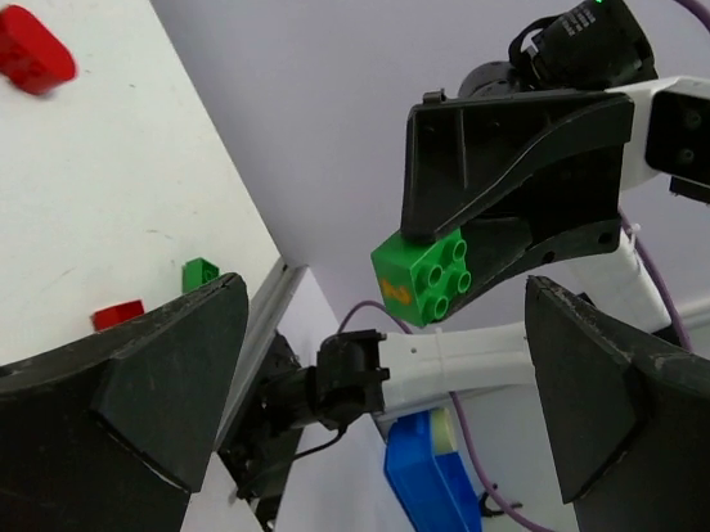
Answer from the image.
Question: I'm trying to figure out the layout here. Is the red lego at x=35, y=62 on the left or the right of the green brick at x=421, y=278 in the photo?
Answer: left

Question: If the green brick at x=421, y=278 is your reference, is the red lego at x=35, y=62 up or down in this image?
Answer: up

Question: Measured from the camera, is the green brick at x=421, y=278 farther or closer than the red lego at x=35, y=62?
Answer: closer

